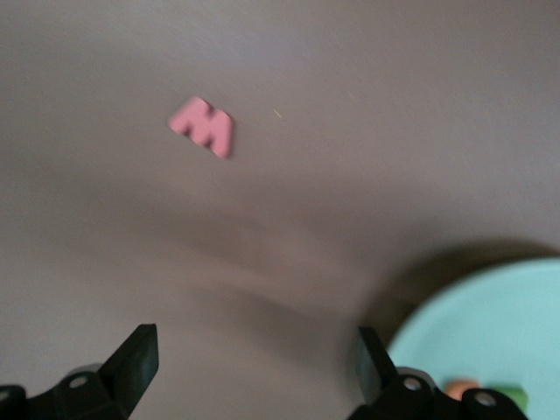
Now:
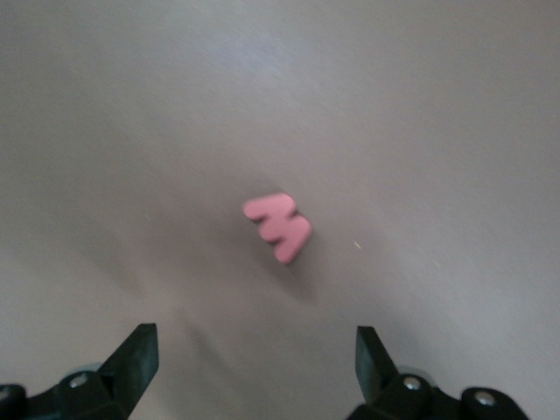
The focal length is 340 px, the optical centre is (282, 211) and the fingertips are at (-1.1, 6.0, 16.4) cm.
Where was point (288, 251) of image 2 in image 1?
[222, 146]
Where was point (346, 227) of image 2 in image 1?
[258, 102]
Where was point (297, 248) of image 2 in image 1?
[228, 139]
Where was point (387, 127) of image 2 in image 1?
out of view
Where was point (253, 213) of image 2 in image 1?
[179, 127]
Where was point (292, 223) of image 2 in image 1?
[213, 120]
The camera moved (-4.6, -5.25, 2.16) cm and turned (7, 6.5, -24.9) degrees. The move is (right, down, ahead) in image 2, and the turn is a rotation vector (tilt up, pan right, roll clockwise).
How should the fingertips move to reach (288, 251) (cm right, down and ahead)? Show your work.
Same point in image 1: (222, 146)
Lens distortion: small
With the camera's turn undone = (222, 146) rotated by (-7, -6.5, 24.9) degrees = (209, 159)
Parallax in y = 159 − 251 = -92 px
Pixels from centre = 159 − 211 = -52 px
Depth = (focal length × move down − pixels from centre × move ahead) / parallax = (340 × (-5.25) − (-52) × 2.16) / (-92) = (-1785 − (-112.32)) / (-92) = -1672.68 / (-92) = 18.2 cm
Right of the camera = (x − centre x) × depth / focal length = (288 − 282) × 18.2 / 340 = 0.3 cm
Down from the camera = (y − centre y) × depth / focal length = (251 − 211) × 18.2 / 340 = 2.1 cm
Offset = (right, down, depth) − fingertips = (0.3, 2.1, 18.2) − (-1.1, 6.0, 16.4) = (1.4, -3.9, 1.8) cm
Between the fingers? no
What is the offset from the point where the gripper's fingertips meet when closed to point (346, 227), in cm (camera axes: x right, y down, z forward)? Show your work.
Same point in image 1: (258, 102)
Lens distortion: small
With the camera's turn undone = (258, 102) rotated by (-7, -6.5, 24.9) degrees = (260, 136)
Parallax in y = 136 − 227 = -91 px
Pixels from centre = 136 − 211 = -75 px
Depth = (focal length × move down − pixels from centre × move ahead) / parallax = (340 × (-5.25) − (-75) × 2.16) / (-91) = (-1785 − (-162)) / (-91) = -1623 / (-91) = 17.8 cm
Right of the camera = (x − centre x) × depth / focal length = (346 − 282) × 17.8 / 340 = 3.4 cm
Down from the camera = (y − centre y) × depth / focal length = (227 − 211) × 17.8 / 340 = 0.8 cm
Offset = (right, down, depth) − fingertips = (3.4, 0.8, 17.8) − (-1.1, 6.0, 16.4) = (4.5, -5.2, 1.4) cm
Between the fingers? no
